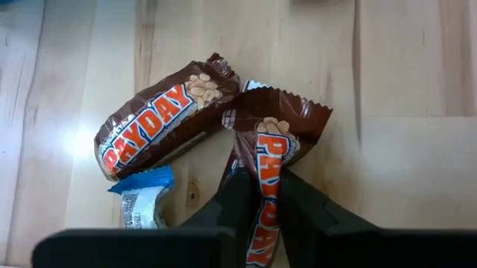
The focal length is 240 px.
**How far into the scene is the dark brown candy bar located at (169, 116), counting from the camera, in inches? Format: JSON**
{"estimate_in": 4.5}

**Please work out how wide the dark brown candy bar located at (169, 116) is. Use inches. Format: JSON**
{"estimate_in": 1.4}

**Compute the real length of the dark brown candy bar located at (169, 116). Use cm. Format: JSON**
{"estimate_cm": 8.2}

